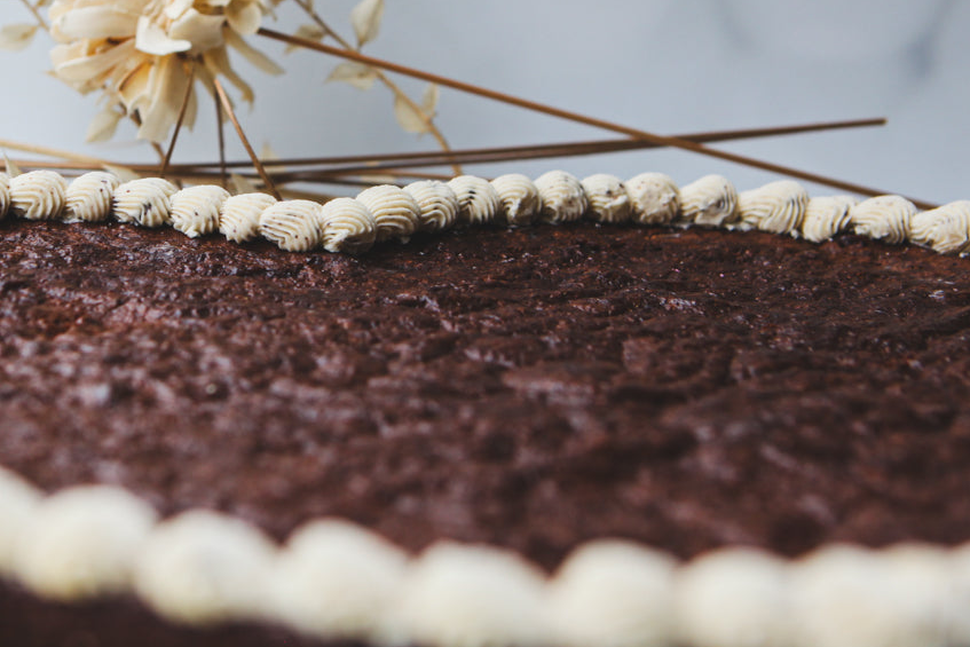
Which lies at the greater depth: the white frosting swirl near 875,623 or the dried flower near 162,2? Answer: Farther: the dried flower
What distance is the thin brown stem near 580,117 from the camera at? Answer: Roughly 26.9 cm.
